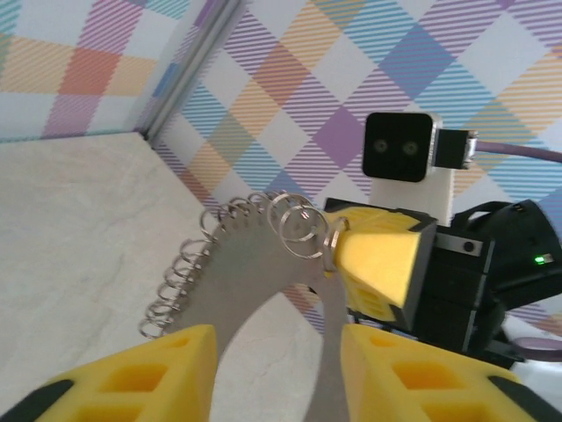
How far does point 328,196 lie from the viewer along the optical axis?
701 mm

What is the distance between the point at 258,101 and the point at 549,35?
1.589 ft

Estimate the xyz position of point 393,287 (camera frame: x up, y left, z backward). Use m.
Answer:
(-0.032, -0.050, -0.145)

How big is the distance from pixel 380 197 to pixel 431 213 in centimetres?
3.2

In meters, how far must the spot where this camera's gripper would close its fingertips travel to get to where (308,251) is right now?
0.055

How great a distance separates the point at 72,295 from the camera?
1.430ft

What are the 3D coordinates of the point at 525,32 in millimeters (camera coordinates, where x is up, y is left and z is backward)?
(270, -374, -512)

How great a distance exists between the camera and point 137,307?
0.485 meters

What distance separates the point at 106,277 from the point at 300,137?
43.2 centimetres

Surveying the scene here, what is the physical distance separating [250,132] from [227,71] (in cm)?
13.3

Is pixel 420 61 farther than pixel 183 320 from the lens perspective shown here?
Yes

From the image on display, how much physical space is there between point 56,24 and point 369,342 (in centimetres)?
57.4

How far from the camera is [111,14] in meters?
0.511

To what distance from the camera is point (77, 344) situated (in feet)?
1.320

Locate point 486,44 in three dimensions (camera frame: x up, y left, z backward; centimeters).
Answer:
(26.2, -33.0, -53.4)

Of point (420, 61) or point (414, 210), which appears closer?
point (414, 210)

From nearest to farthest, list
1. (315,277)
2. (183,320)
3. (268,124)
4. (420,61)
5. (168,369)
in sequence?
(168,369)
(315,277)
(183,320)
(420,61)
(268,124)

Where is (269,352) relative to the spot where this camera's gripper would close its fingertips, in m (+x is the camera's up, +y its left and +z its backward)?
(-0.204, 0.013, -0.496)

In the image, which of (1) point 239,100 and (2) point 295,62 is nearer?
(2) point 295,62

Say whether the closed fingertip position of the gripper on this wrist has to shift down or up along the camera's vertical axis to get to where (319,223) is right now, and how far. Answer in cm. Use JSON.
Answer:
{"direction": "up", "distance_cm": 3.0}

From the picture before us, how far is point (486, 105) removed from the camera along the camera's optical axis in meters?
0.556

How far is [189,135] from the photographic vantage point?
0.798 m

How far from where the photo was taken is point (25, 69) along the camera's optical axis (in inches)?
18.76

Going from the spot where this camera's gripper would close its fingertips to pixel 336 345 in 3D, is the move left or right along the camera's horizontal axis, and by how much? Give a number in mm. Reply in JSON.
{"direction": "right", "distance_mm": 23}

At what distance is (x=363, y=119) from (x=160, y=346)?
625mm

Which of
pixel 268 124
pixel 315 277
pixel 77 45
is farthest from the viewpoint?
pixel 268 124

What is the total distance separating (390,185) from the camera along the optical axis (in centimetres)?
21.9
